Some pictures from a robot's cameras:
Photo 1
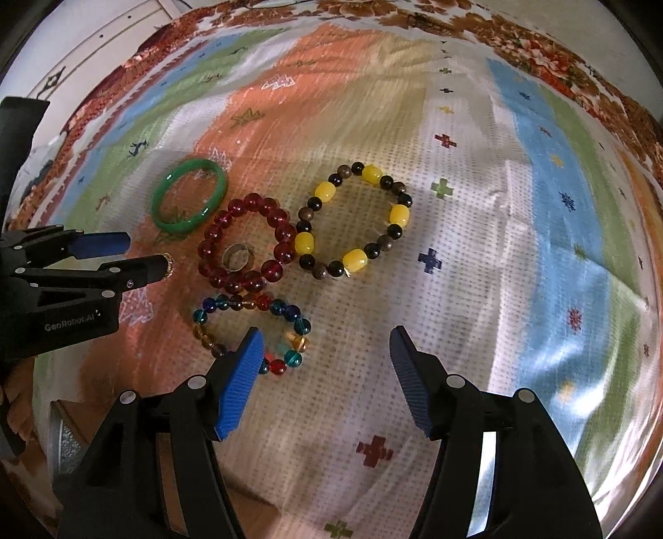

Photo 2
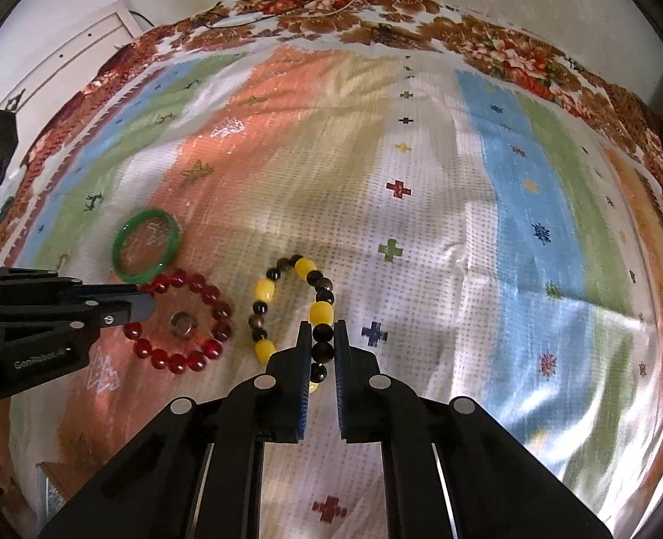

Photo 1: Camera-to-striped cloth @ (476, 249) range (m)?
0.147
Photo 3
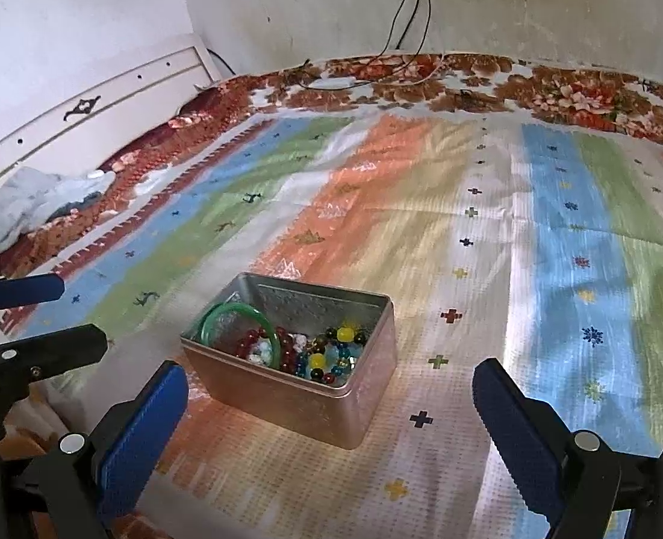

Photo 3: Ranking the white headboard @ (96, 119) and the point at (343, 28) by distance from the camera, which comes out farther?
point at (343, 28)
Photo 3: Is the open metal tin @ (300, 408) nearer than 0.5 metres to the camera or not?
yes
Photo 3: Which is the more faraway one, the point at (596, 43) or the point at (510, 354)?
point at (596, 43)
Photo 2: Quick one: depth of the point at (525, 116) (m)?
0.282
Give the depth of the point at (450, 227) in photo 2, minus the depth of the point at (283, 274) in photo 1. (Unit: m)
0.032
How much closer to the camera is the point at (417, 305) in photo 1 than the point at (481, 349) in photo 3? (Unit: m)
0.144
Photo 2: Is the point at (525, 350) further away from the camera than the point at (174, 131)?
no
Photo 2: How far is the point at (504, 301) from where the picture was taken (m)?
0.162
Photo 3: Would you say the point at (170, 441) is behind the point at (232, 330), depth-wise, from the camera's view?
no
